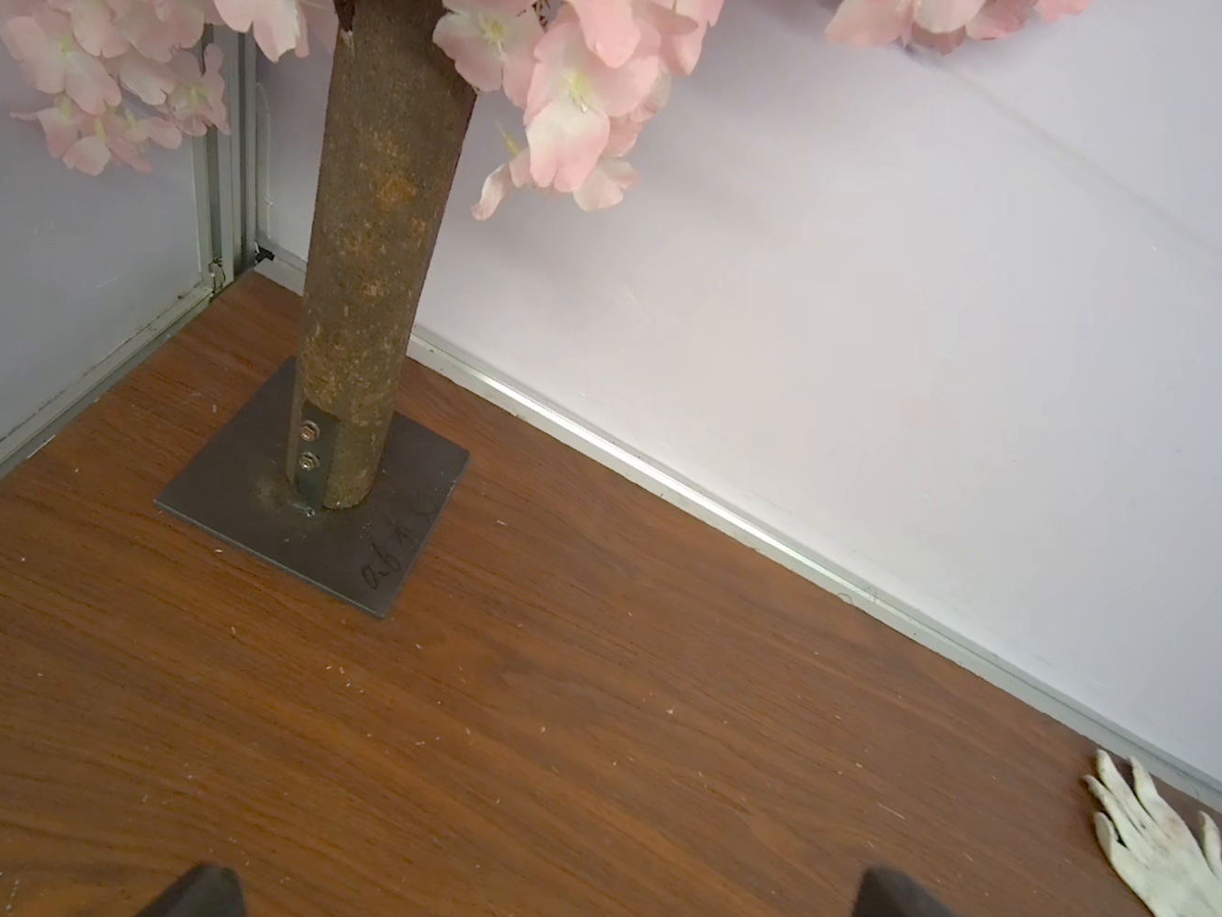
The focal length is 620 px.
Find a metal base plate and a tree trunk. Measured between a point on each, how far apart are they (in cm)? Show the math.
Metal base plate: at (350, 552), depth ≈ 38.0 cm
Tree trunk: at (399, 96), depth ≈ 21.1 cm
Offset in the image plane ≈ 16.8 cm
Depth offset = 38.0 - 21.1 = 16.9 cm
Straight-line distance = sqrt(offset in the image plane^2 + depth offset^2) = sqrt(16.8^2 + 16.9^2) = 23.8 cm
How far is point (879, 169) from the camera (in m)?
0.359
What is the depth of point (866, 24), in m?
0.178
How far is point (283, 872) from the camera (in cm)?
28.4
